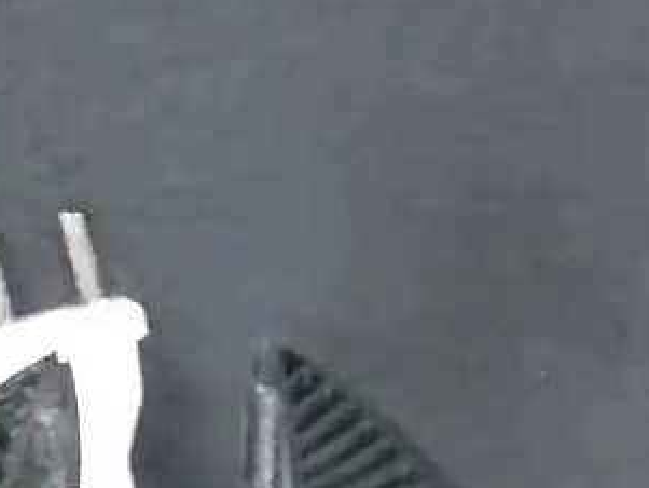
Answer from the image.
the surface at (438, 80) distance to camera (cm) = 15.3
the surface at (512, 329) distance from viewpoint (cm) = 17.4
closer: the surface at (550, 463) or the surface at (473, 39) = surface at (473, 39)
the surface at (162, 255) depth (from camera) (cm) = 14.5
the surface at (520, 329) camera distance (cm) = 17.4
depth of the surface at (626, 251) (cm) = 17.8
